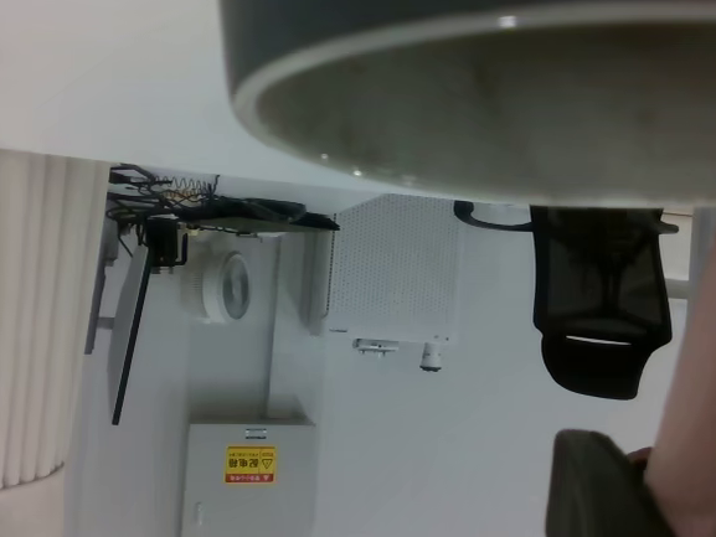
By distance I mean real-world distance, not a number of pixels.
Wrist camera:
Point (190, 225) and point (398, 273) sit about 0.79 m from each other.
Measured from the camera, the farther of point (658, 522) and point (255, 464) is point (255, 464).
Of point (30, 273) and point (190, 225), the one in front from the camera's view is point (30, 273).
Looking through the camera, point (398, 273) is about 2.27 m away.
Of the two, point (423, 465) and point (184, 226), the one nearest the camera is point (184, 226).
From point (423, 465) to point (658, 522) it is 2.35 m.
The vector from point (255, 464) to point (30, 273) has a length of 1.62 m.
